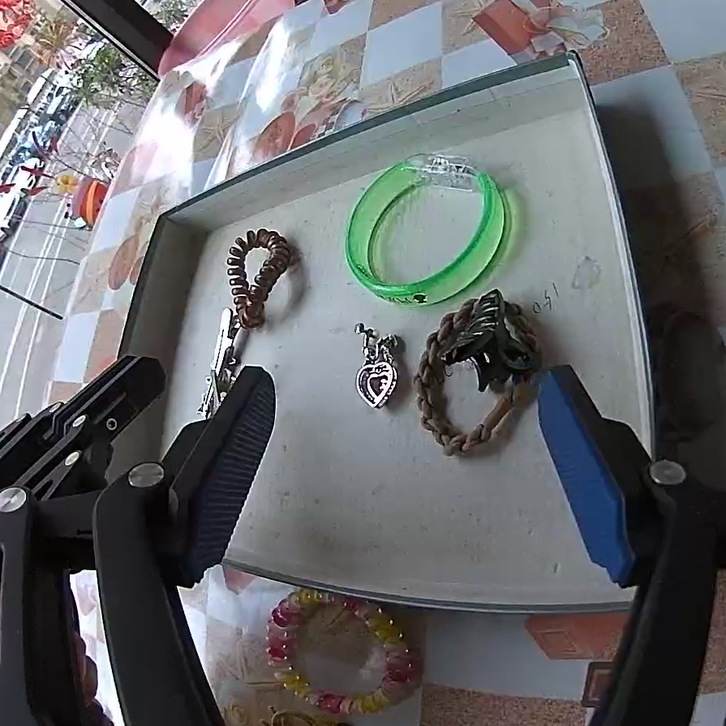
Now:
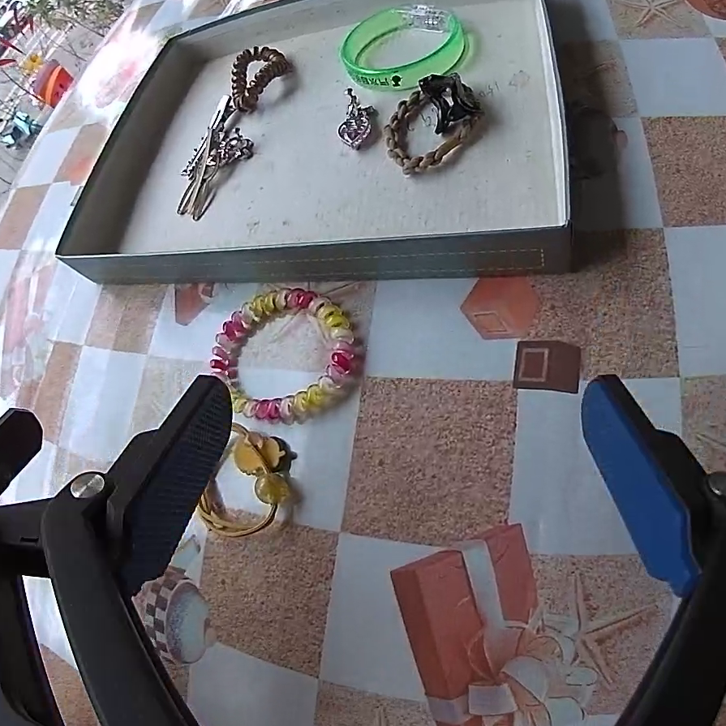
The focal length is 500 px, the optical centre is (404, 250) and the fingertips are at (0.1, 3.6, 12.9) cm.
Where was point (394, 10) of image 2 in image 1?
[406, 165]
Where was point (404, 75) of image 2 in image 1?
[429, 293]
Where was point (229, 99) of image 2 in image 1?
[232, 312]
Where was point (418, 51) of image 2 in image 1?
[443, 241]
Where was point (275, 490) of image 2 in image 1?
out of view
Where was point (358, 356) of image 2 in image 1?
[415, 667]
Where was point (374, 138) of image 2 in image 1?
[404, 390]
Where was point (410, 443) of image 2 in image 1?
out of view
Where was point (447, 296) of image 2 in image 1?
[507, 620]
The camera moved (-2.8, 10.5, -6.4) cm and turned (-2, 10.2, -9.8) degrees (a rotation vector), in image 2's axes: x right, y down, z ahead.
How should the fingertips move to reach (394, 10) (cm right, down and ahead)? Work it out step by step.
Same point in image 1: (406, 165)
Lens distortion: too large to triangulate
Estimated depth ≈ 30.2 cm
Right of the camera ≈ -0.7 cm
Down from the camera ≈ -15.8 cm
Offset = (right, down, depth) - fingertips = (-0.7, -15.8, 30.2) - (0.1, 3.6, 12.9) = (-0.8, -19.4, 17.3) cm
Between the fingers? no
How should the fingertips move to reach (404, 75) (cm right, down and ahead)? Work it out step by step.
Same point in image 1: (429, 293)
Lens distortion: small
Without the rotation = (429, 293) rotated by (2, -10.2, 9.8) degrees = (334, 272)
Disparity in y = 272 - 75 = 197 px
Pixels from centre = 272 - 250 = 22 px
Depth = (focal length × move down - pixels from centre × move ahead) / disparity = (500 × 10.5 - 22 × (-6.4)) / 197 = (5250 - (-140.8)) / 197 = 5390.8 / 197 = 27.4 cm
Right of the camera ≈ 0.0 cm
Down from the camera ≈ -10.0 cm
Offset = (right, down, depth) - fingertips = (0.0, -10.0, 27.4) - (0.1, 3.6, 12.9) = (-0.1, -13.6, 14.5) cm
Between the fingers? no
